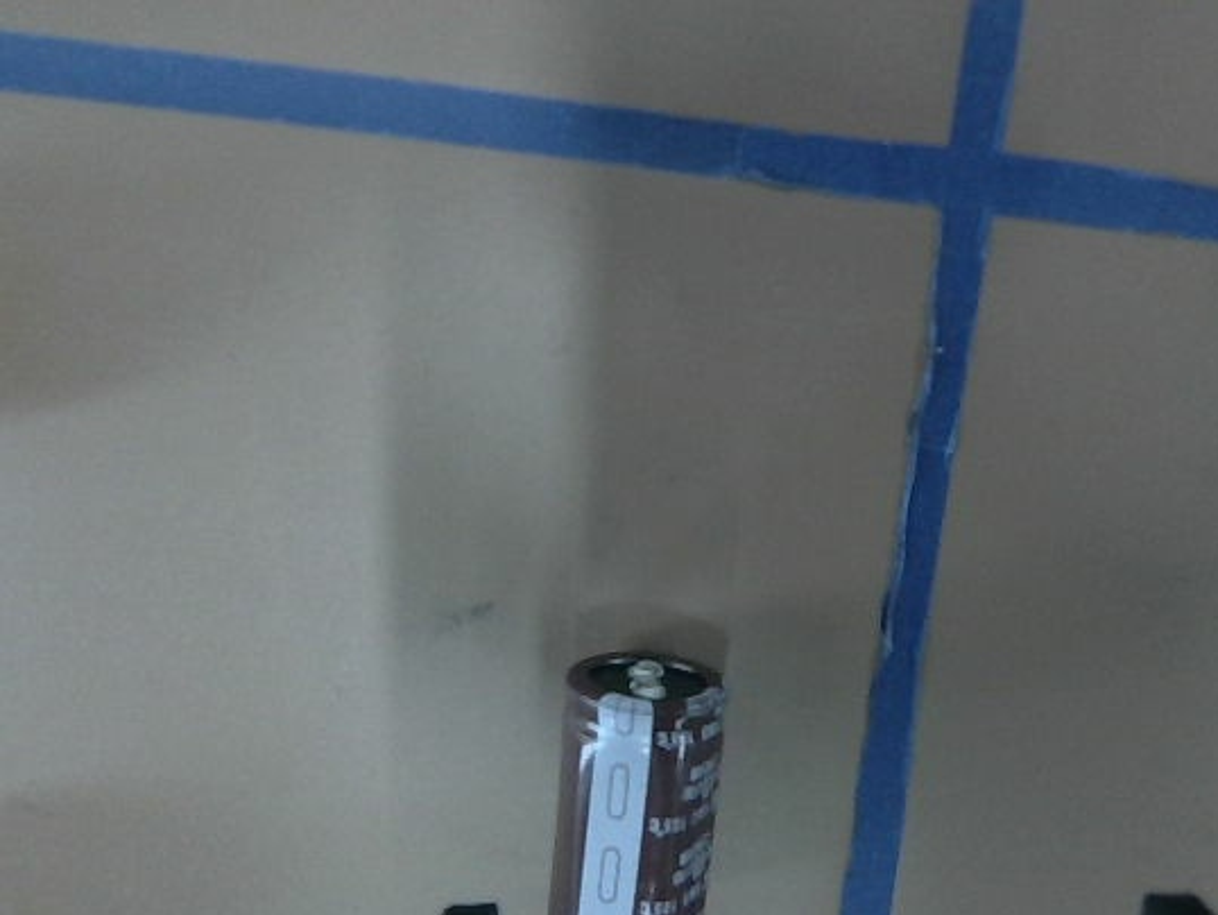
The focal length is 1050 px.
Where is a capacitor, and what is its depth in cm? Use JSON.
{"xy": [646, 712], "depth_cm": 17.9}
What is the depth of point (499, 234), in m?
0.19
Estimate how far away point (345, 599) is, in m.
0.20
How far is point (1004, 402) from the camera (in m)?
0.20
